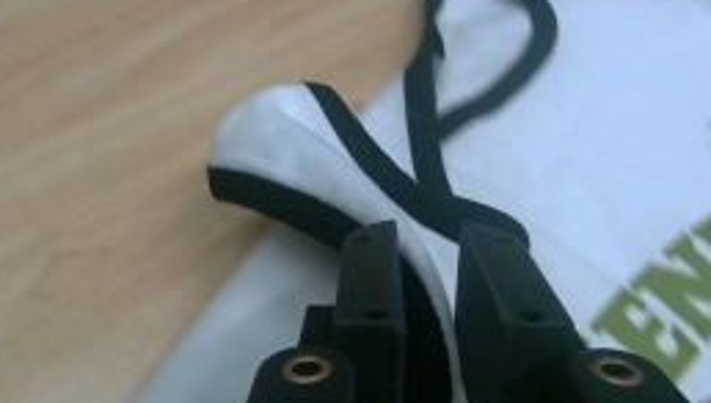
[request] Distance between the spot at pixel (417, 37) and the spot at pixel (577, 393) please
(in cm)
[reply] ~18.3 centimetres
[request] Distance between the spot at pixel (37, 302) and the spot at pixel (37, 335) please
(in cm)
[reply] ~0.9 centimetres
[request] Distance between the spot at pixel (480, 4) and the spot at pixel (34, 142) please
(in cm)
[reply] ~16.7 centimetres
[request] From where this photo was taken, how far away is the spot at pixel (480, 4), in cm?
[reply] 23.7 centimetres.
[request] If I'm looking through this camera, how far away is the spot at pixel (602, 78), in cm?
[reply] I'd say 21.1 centimetres.
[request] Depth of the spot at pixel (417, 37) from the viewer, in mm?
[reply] The spot at pixel (417, 37) sits about 227 millimetres away.
